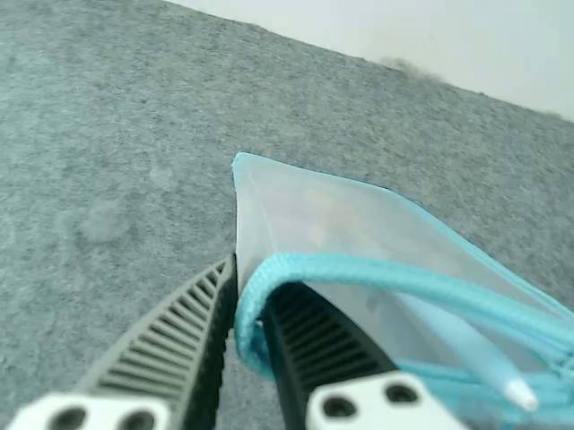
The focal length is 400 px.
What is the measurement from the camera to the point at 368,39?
371mm

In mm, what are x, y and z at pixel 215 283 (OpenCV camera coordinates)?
(-20, 19, 116)

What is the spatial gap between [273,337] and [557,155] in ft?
1.106

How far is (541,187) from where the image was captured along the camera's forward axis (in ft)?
1.039

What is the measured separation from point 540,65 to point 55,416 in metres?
0.439

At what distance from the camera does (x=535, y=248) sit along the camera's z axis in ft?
0.950

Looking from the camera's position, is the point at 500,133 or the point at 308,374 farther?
the point at 500,133

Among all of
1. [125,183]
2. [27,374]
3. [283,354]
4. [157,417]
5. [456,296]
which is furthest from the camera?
[125,183]

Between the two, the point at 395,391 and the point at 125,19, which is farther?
the point at 125,19

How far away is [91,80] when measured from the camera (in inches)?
12.21

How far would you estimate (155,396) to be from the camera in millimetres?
75

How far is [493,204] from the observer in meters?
0.304

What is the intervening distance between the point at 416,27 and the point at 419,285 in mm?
327

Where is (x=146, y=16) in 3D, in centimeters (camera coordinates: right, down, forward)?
(-12.1, -17.5, 35.4)

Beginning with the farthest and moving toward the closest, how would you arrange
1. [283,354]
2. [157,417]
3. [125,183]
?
1. [125,183]
2. [283,354]
3. [157,417]

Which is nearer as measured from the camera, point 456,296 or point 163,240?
point 456,296

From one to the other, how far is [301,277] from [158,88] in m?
0.261

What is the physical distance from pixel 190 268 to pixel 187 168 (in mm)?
74

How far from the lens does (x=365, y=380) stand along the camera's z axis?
0.075 meters

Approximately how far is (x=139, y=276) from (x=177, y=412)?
186mm

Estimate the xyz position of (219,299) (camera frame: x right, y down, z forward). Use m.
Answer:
(-0.017, 0.021, 0.106)

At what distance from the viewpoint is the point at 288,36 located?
366 mm

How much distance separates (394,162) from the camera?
31.2 centimetres
